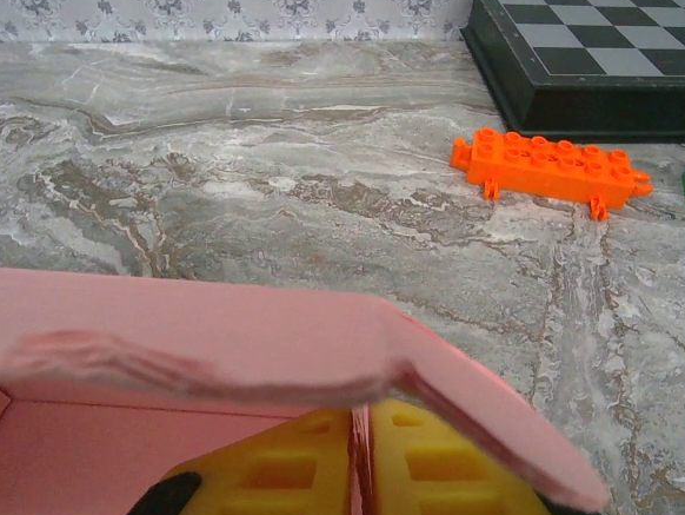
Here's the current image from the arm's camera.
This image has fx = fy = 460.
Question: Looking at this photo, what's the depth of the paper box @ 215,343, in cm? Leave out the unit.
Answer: 5.2

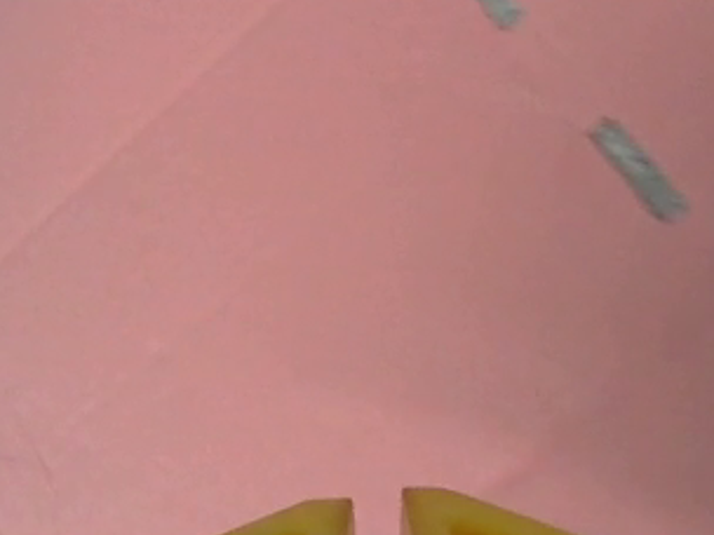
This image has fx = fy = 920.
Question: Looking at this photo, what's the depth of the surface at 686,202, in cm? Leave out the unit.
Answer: 14.9

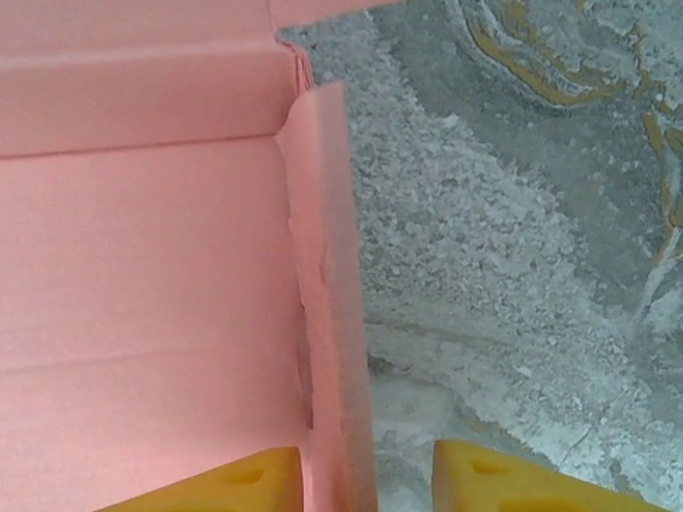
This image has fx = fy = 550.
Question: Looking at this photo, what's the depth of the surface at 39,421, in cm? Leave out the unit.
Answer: 10.8

